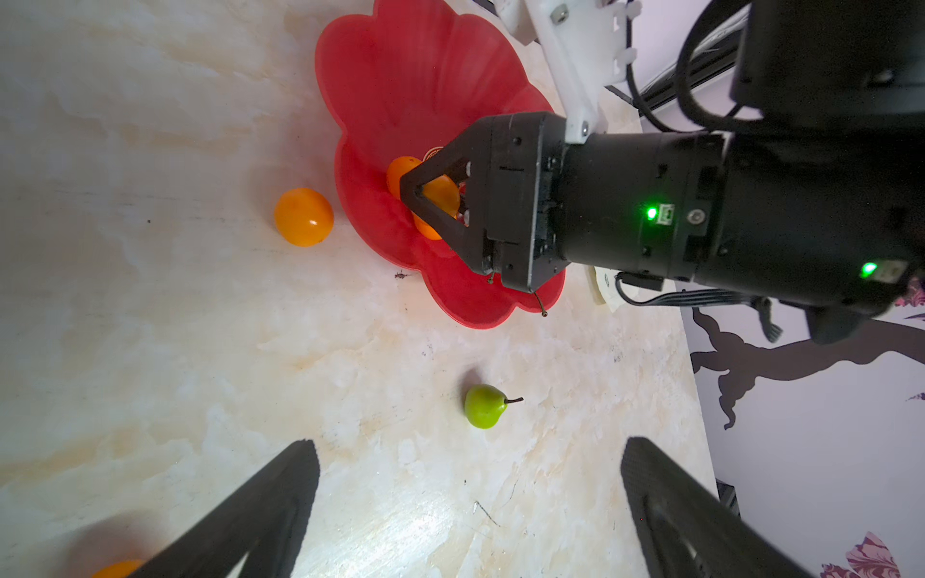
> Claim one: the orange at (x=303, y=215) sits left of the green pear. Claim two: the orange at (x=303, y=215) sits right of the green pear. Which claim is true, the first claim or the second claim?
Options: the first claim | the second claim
the first claim
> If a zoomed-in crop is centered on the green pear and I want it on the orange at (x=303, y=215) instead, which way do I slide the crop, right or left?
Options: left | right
left
